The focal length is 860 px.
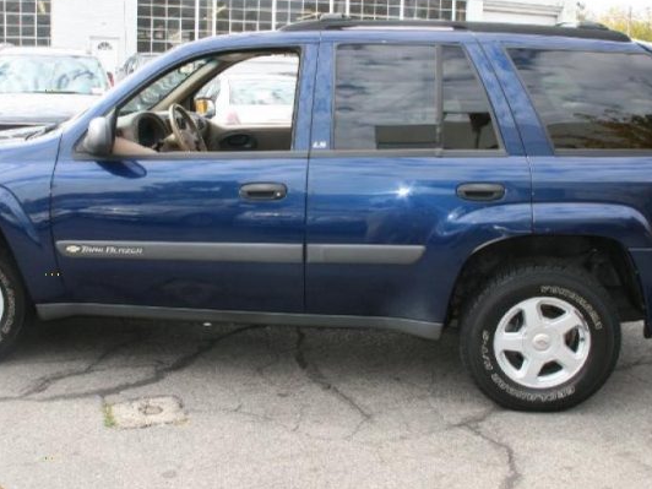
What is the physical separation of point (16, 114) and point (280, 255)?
218 inches

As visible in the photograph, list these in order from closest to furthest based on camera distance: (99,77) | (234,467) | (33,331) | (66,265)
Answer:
(234,467) < (66,265) < (33,331) < (99,77)

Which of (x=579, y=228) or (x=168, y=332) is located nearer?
(x=579, y=228)

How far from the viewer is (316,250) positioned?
4049 mm

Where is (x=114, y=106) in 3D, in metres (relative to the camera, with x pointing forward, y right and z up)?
(4.26, -1.06, 0.69)

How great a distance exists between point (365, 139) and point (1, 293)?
6.67ft

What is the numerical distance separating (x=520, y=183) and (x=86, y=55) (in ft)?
26.4

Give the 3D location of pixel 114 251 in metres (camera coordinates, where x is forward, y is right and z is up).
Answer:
(4.19, -1.04, -0.04)

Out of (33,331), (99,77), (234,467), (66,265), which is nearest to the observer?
(234,467)

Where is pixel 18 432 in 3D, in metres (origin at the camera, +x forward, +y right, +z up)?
(3.77, -1.35, -0.83)

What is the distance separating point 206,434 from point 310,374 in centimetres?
89

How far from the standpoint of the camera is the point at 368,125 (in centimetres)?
409

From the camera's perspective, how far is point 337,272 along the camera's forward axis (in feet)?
13.4

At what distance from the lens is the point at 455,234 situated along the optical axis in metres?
3.97

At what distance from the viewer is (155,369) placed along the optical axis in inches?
180

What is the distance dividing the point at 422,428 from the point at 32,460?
1.70 meters

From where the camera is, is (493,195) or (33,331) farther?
(33,331)

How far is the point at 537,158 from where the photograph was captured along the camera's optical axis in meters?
4.01

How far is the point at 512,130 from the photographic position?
4042 millimetres

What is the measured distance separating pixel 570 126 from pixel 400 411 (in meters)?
1.57

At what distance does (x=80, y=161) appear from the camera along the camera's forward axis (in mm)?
4203

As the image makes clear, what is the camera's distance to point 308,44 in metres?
4.21

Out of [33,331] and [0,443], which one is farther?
[33,331]
